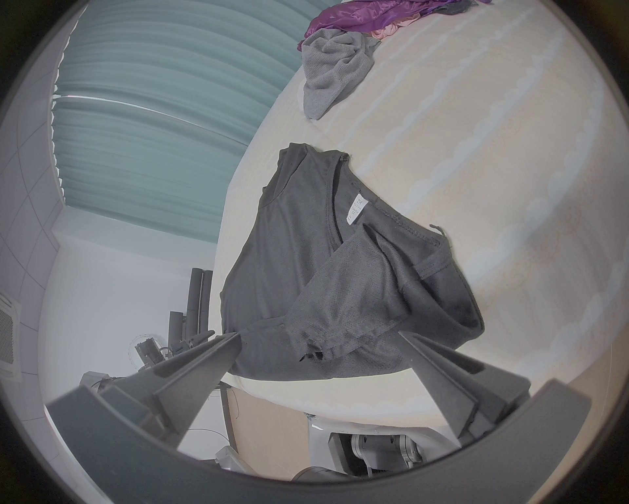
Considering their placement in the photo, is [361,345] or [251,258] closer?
[361,345]

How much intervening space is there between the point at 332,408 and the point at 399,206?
216mm

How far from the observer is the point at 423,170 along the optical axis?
0.428ft

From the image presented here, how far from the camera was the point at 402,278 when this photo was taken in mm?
121

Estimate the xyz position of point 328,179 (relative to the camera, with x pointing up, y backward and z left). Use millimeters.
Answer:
(99, -220, -19)

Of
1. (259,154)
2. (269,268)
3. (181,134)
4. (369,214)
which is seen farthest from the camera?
(181,134)

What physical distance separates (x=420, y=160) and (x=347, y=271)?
0.130 meters

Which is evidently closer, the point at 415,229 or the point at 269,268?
the point at 415,229

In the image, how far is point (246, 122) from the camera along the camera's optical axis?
46.31 inches

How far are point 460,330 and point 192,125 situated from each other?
1.906 metres

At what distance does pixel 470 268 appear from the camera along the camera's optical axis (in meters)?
0.091

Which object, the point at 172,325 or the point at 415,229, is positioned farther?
the point at 172,325

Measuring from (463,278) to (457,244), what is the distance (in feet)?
0.083

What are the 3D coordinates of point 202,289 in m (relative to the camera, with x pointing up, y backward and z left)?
(-0.528, -2.084, 1.564)

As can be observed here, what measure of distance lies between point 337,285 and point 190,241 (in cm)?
281.9

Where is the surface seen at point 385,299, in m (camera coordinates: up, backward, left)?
(-0.037, -0.127, -0.056)

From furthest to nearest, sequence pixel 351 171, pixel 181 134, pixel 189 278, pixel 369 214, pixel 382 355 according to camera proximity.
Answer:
pixel 189 278
pixel 181 134
pixel 351 171
pixel 369 214
pixel 382 355

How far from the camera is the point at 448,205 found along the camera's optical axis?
0.110 meters

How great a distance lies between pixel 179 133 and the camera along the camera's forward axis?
107.4cm

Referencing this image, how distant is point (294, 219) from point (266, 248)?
0.329ft

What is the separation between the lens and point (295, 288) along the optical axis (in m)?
0.238

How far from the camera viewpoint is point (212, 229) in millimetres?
2226

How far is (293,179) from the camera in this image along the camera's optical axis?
30.4 cm
